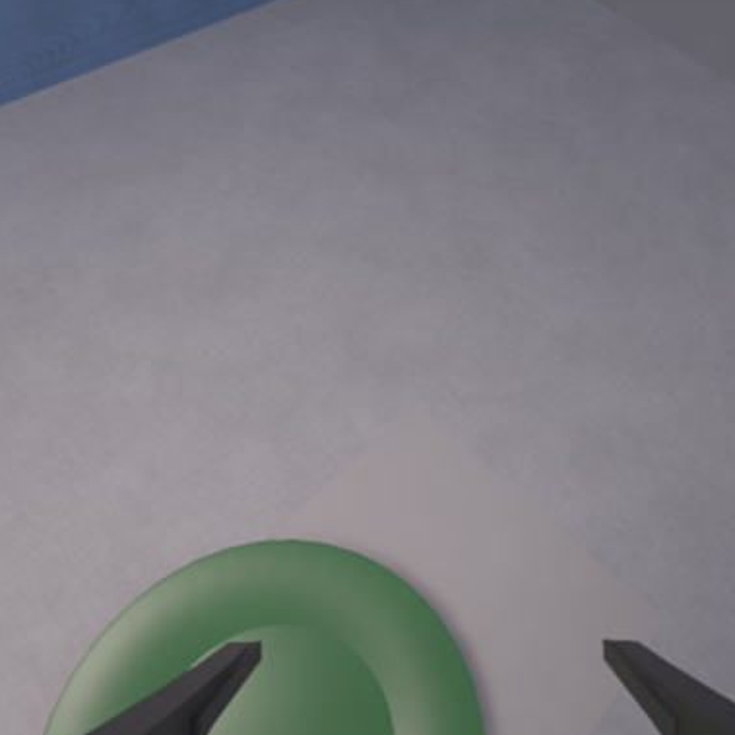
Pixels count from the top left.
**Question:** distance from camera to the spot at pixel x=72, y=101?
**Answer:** Approx. 0.633 meters

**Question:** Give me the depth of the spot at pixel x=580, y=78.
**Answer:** Approx. 0.712 meters

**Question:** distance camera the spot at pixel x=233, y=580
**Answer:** Approx. 0.347 meters

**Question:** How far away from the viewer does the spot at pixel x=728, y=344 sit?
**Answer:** Approx. 0.486 meters

